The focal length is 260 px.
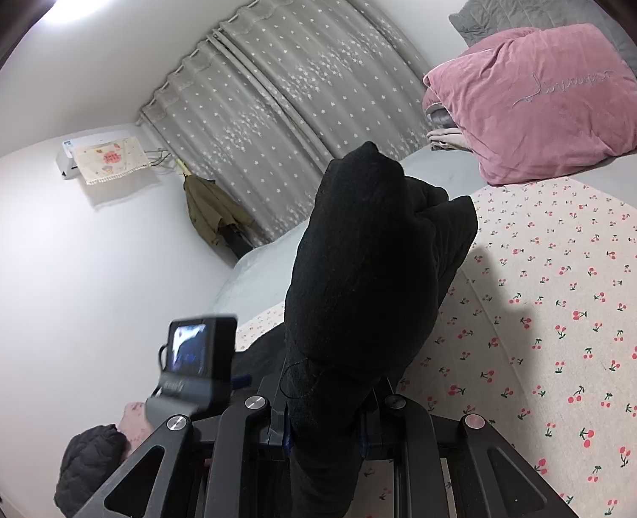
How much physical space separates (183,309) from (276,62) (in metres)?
2.26

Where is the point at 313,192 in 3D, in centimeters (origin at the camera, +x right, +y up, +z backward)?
(-4.5, 61.6, -236.5)

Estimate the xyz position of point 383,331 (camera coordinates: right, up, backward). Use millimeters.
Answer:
(17, -19, -67)

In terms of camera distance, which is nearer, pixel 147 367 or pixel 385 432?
pixel 385 432

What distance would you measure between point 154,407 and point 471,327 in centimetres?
34.0

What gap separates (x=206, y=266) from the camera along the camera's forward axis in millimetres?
2187

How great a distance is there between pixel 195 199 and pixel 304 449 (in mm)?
2450

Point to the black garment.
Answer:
[367, 263]

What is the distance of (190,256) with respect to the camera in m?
2.08

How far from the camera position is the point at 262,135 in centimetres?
218.0

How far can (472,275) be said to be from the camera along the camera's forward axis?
12.93 inches

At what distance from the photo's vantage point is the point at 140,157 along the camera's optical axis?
6.078 feet

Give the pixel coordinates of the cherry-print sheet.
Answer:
(558,326)

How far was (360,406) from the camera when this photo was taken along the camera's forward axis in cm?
7.8

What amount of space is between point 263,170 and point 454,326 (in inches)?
92.06

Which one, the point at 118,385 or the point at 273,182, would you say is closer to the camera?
the point at 118,385

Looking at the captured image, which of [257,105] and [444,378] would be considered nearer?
[444,378]

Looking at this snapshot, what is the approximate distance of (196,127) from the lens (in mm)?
2173

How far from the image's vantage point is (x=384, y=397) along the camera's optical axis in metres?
0.08
